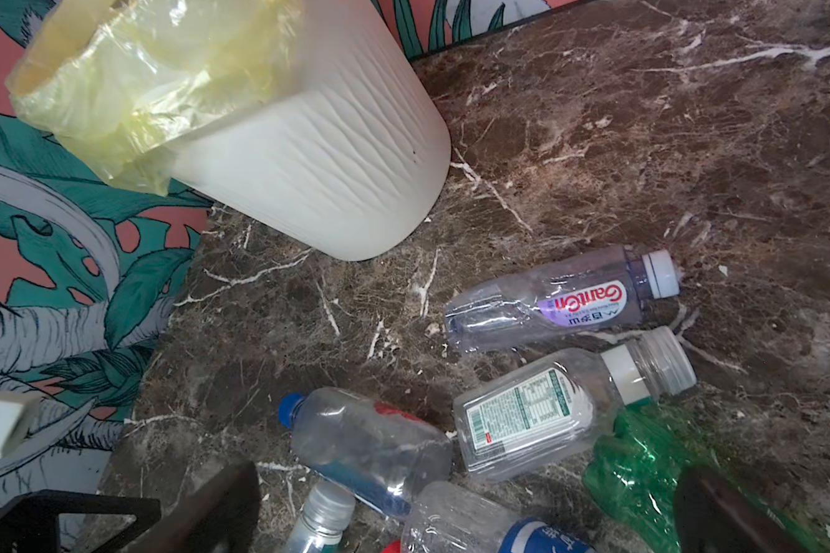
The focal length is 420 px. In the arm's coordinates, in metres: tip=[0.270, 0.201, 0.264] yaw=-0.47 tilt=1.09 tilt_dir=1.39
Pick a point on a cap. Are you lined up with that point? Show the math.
Cap: pixel (661, 271)
Where the gripper would land, going straight down: (619, 505)
Gap right in the picture ≈ 0.054 m
Gap up in the picture ≈ 0.133 m
Picture right, in the arm's axes = (cos(yaw), sin(yaw)) = (cos(-0.47), sin(-0.47)) = (0.892, -0.453)
Picture up, in the arm's axes = (-sin(yaw), cos(yaw)) = (0.453, 0.892)
Move = gap right × picture right + gap up × picture up = 0.054 × (0.892, -0.453) + 0.133 × (0.453, 0.892) = (0.108, 0.094) m
New position = tip + move = (0.270, 0.201) + (0.108, 0.094) = (0.378, 0.295) m
Length of the move = √(0.108² + 0.094²) = 0.143 m
Lined up (within 0.02 m)? 0.143 ≥ 0.02, so no
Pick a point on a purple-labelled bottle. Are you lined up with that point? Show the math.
Purple-labelled bottle: pixel (587, 292)
Where the gripper would land, going straight down: (619, 505)
Gap right in the picture ≈ 0.001 m
Gap up in the picture ≈ 0.125 m
Picture right, in the arm's axes = (cos(yaw), sin(yaw)) = (cos(-0.47), sin(-0.47)) = (0.892, -0.453)
Picture up, in the arm's axes = (-sin(yaw), cos(yaw)) = (0.453, 0.892)
Move = gap right × picture right + gap up × picture up = 0.001 × (0.892, -0.453) + 0.125 × (0.453, 0.892) = (0.058, 0.111) m
New position = tip + move = (0.270, 0.201) + (0.058, 0.111) = (0.328, 0.312) m
Length of the move = √(0.058² + 0.111²) = 0.125 m
Lined up (within 0.02 m)? 0.125 ≥ 0.02, so no
